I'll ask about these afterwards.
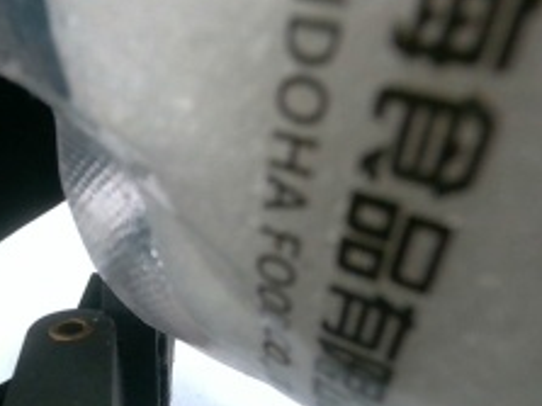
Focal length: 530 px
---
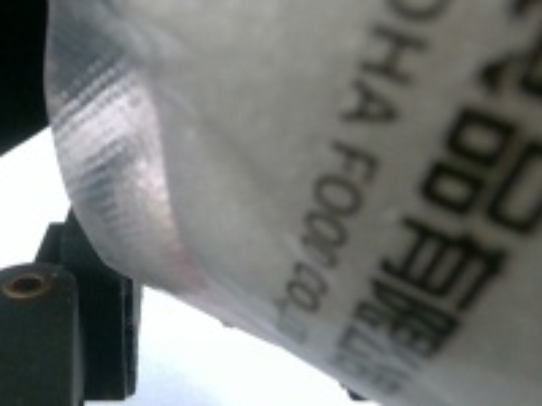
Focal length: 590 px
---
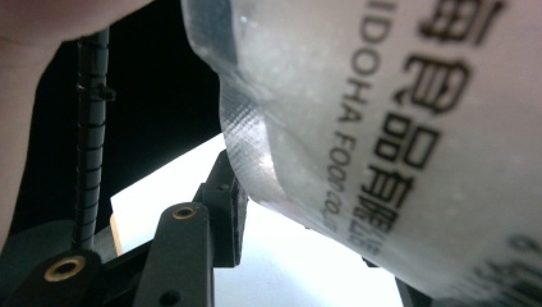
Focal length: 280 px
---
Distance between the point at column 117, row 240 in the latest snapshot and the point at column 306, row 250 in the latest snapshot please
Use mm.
Straight line: 232 millimeters.
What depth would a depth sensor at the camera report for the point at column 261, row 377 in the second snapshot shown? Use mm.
I'd say 255 millimeters.
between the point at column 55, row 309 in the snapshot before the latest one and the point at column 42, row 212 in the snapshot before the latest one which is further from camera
The point at column 42, row 212 in the snapshot before the latest one.
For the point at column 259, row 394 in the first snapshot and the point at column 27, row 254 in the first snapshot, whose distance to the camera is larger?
The point at column 27, row 254 in the first snapshot is the more distant one.
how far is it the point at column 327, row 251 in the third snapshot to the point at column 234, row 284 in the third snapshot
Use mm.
Estimated: 86 millimeters.
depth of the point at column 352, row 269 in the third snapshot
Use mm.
Roughly 221 millimeters.
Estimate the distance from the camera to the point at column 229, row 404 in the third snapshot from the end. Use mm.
Around 245 millimeters.
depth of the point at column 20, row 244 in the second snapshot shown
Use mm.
The depth is 332 millimeters.
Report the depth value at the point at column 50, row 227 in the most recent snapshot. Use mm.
The camera is 241 millimeters from the point at column 50, row 227 in the most recent snapshot.
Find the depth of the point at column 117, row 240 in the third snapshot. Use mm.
Roughly 330 millimeters.
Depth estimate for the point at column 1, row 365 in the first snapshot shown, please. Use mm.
Its depth is about 293 millimeters.
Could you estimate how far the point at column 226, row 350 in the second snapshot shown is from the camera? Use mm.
Somewhere near 266 millimeters.
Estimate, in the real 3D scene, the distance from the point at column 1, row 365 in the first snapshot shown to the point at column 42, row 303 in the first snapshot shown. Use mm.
Roughly 46 millimeters.
